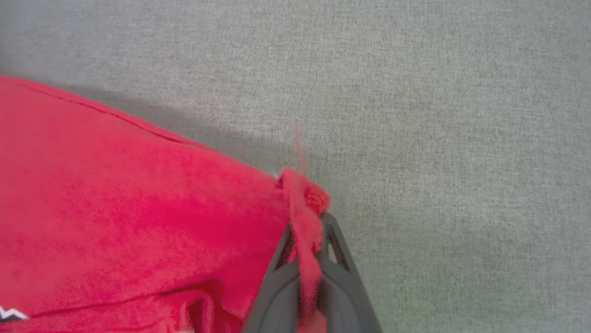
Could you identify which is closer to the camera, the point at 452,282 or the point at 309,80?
the point at 452,282

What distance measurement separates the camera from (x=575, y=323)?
147mm

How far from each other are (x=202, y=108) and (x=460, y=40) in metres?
0.174

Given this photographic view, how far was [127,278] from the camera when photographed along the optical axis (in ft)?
0.483

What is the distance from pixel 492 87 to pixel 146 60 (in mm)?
220

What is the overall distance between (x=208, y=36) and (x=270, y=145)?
0.299ft

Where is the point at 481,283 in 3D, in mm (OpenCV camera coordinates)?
(94, 59, 154)

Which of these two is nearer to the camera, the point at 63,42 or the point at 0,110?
the point at 0,110

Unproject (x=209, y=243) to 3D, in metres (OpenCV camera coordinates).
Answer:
(-0.039, 0.036, 0.146)

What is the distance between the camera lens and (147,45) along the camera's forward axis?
20.8 centimetres

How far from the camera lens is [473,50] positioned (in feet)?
0.660

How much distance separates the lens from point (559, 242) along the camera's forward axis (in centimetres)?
15.9

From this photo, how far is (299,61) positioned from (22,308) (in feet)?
0.639

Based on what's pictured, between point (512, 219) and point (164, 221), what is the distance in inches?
7.08

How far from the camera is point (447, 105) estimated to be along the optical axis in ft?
0.612

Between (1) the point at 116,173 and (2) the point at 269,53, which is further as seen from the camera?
(2) the point at 269,53

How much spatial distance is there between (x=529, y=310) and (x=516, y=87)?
13.2 cm

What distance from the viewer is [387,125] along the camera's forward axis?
182 millimetres

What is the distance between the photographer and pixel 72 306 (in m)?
0.147

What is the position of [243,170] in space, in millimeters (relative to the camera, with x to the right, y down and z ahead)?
(-25, 2, 152)

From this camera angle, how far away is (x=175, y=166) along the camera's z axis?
0.153 m
